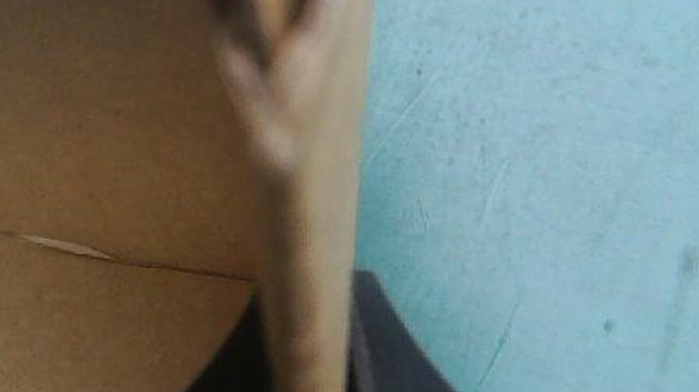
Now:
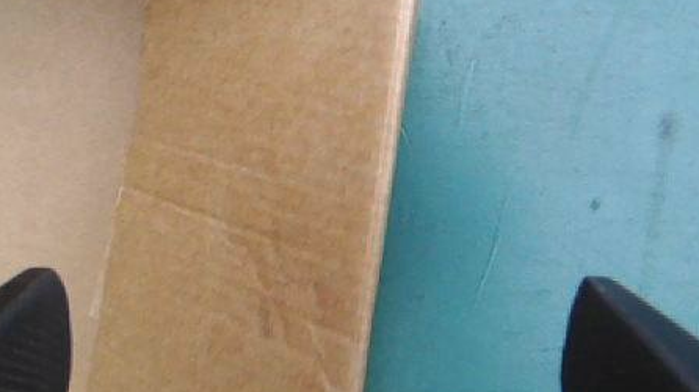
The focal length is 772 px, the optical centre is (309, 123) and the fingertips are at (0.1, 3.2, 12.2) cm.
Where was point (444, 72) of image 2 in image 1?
[475, 167]
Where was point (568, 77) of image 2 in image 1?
[596, 195]
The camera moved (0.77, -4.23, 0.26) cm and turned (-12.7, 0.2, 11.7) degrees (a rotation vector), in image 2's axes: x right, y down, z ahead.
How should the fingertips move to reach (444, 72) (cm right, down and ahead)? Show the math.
In image 1: (475, 167)
Lens distortion: small
Corrected for the turn = (475, 167) rotated by (12.7, -0.2, -11.7) degrees = (463, -39)
Parallax in y = -39 − 72 = -111 px
Pixels from centre = -39 − 123 = -162 px
Depth = (focal length × move down − pixels from centre × move ahead) ÷ parallax = (772 × (-4.23) − (-162) × 0.26) ÷ (-111) = (-3265.56 − (-42.12)) ÷ (-111) = -3223.44 ÷ (-111) = 29.0 cm
Right of the camera = (x − centre x) × depth ÷ focal length = (444 − 309) × 29.0 ÷ 772 = 5.1 cm
Down from the camera = (y − centre y) × depth ÷ focal length = (72 − 123) × 29.0 ÷ 772 = -1.9 cm
From the fingertips = (right, down, depth) − fingertips = (5.1, -1.9, 29.0) − (0.1, 3.2, 12.2) = (5.0, -5.1, 16.8) cm
If I closed now, would that point be between the fingertips? no
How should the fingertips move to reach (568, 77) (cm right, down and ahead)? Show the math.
In image 1: (596, 195)
Lens distortion: small
Corrected for the turn = (596, 195) rotated by (12.7, -0.2, -11.7) degrees = (588, -36)
Parallax in y = -36 − 77 = -113 px
Pixels from centre = -36 − 123 = -159 px
Depth = (focal length × move down − pixels from centre × move ahead) ÷ parallax = (772 × (-4.23) − (-159) × 0.26) ÷ (-113) = (-3265.56 − (-41.34)) ÷ (-113) = -3224.22 ÷ (-113) = 28.5 cm
Right of the camera = (x − centre x) × depth ÷ focal length = (568 − 309) × 28.5 ÷ 772 = 9.6 cm
Down from the camera = (y − centre y) × depth ÷ focal length = (77 − 123) × 28.5 ÷ 772 = -1.7 cm
From the fingertips = (right, down, depth) − fingertips = (9.6, -1.7, 28.5) − (0.1, 3.2, 12.2) = (9.5, -4.9, 16.3) cm
If I closed now, would that point be between the fingertips? no
